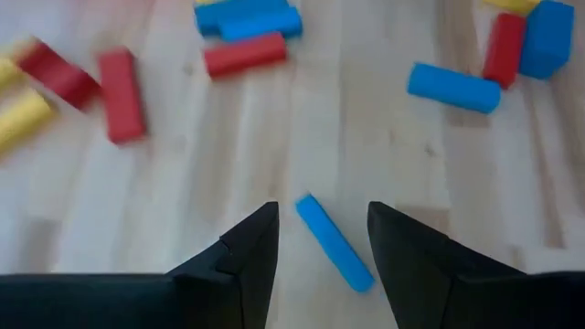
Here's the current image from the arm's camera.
Question: Which sideways move, left or right, gets the gripper away from the yellow block located at <29, 112>?
Answer: right

Question: On the screen, to get to the blue block located at <342, 255>, which vertical direction does the yellow block located at <29, 112> need to take?
Answer: down

Question: Given that the solid red block located at <126, 129> won't move, must the yellow block located at <29, 112> go left or right to reach it?
Answer: right

